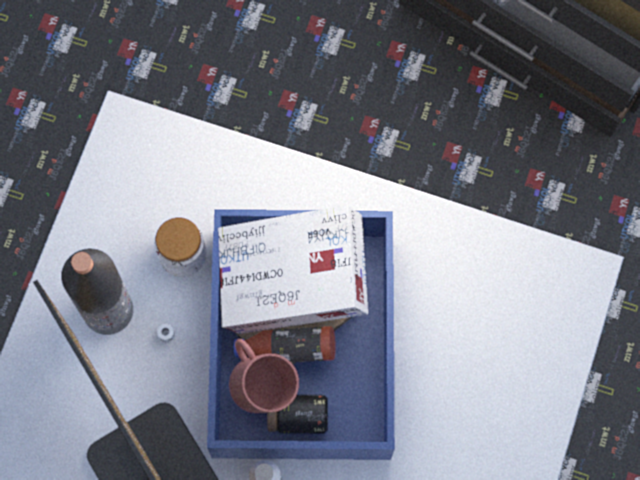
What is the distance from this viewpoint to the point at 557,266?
103.79 inches

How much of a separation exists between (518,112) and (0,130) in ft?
4.111

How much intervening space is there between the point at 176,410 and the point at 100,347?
0.568ft

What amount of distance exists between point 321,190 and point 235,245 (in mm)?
239

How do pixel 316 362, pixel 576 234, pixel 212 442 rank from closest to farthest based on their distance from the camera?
pixel 212 442 < pixel 316 362 < pixel 576 234

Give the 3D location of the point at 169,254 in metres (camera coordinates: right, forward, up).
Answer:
(-0.251, 2.535, -0.024)

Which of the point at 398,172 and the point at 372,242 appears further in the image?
the point at 398,172

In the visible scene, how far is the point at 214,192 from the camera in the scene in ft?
8.765

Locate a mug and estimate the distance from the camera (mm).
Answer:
[262,381], 2497 mm

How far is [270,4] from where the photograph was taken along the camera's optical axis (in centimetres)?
376.0

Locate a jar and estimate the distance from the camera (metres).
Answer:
[180,247], 2.539 metres

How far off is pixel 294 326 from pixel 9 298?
1186 mm

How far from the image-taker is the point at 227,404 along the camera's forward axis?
2563 millimetres

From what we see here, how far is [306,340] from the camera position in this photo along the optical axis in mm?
2498

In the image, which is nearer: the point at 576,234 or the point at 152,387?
the point at 152,387

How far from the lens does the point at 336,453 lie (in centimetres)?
247.4

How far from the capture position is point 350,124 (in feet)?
12.047

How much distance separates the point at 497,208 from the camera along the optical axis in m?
3.613

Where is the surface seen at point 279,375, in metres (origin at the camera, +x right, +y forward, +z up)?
(-0.067, 2.506, -0.224)
